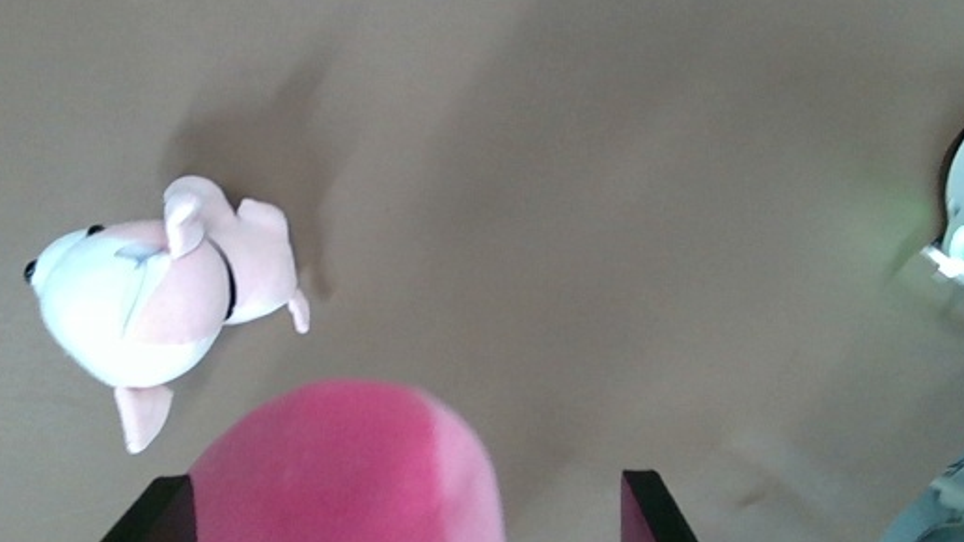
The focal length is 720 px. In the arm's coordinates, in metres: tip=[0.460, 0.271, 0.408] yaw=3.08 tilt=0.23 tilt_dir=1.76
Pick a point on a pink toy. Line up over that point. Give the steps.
Pink toy: pixel (349, 501)
Where the gripper would land: (404, 120)
Gap right in the picture ≈ -0.020 m
Gap up in the picture ≈ -0.055 m
Picture right, in the arm's axes = (cos(yaw), sin(yaw)) = (cos(3.08), sin(3.08)) = (-0.998, 0.062)
Picture up, in the arm's axes = (-sin(yaw), cos(yaw)) = (-0.062, -0.998)
Move = gap right × picture right + gap up × picture up = -0.020 × (-0.998, 0.062) + (-0.055) × (-0.062, -0.998) = (0.023, 0.054) m
Goal = tip + move = (0.460, 0.271) + (0.023, 0.054) = (0.483, 0.325) m
Length of the move = √(0.023² + 0.054²) = 0.059 m
Lined up already (within 0.02 m)? 0.059 ≥ 0.02, so no
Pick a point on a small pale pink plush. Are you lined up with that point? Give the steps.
Small pale pink plush: pixel (138, 297)
Where the gripper would land: (404, 120)
Gap right in the picture ≈ -0.154 m
Gap up in the picture ≈ -0.067 m
Picture right, in the arm's axes = (cos(yaw), sin(yaw)) = (cos(3.08), sin(3.08)) = (-0.998, 0.062)
Picture up, in the arm's axes = (-sin(yaw), cos(yaw)) = (-0.062, -0.998)
Move = gap right × picture right + gap up × picture up = -0.154 × (-0.998, 0.062) + (-0.067) × (-0.062, -0.998) = (0.158, 0.057) m
Goal = tip + move = (0.460, 0.271) + (0.158, 0.057) = (0.618, 0.328) m
Length of the move = √(0.158² + 0.057²) = 0.168 m
Lined up (within 0.02 m)? 0.168 ≥ 0.02, so no
